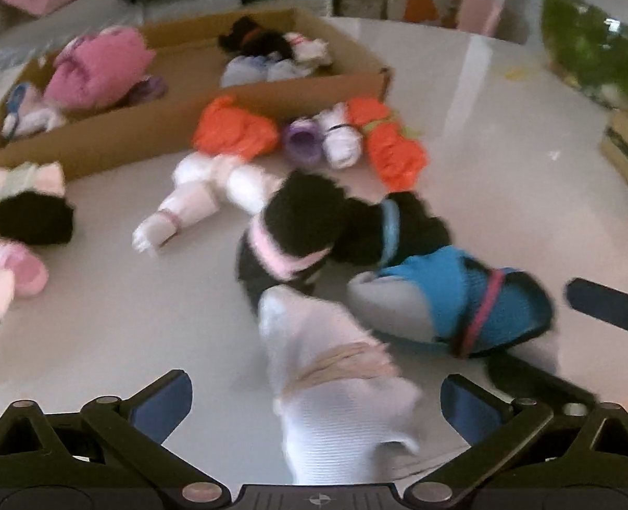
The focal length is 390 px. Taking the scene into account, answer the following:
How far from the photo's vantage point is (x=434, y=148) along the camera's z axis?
295 millimetres

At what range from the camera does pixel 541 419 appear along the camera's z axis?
0.076m

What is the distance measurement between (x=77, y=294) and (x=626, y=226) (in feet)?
1.375

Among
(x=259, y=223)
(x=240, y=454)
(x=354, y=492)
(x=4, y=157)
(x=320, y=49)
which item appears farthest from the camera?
(x=320, y=49)

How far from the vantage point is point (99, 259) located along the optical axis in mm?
197

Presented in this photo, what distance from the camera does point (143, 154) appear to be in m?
0.255

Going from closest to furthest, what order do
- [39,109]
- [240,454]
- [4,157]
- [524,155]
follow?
[240,454]
[4,157]
[39,109]
[524,155]

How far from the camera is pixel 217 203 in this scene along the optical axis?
0.720ft

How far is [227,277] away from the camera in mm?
196

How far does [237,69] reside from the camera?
28.5 cm

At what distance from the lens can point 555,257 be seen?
0.227 m

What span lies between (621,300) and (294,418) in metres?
0.165

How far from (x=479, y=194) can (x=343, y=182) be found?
0.327ft

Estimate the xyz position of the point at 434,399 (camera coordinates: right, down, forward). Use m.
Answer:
(0.054, 0.064, 0.160)

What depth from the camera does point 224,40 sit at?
0.341 metres

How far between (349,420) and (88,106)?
289 millimetres

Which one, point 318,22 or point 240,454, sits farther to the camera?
point 318,22

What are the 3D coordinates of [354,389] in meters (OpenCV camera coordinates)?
(0.012, 0.041, 0.112)

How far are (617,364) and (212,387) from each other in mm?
228

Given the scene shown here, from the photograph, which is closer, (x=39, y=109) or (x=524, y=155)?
(x=39, y=109)

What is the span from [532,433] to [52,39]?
135.6 centimetres

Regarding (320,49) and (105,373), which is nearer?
(105,373)

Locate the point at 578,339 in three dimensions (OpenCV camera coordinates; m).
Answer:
(0.155, 0.046, 0.186)
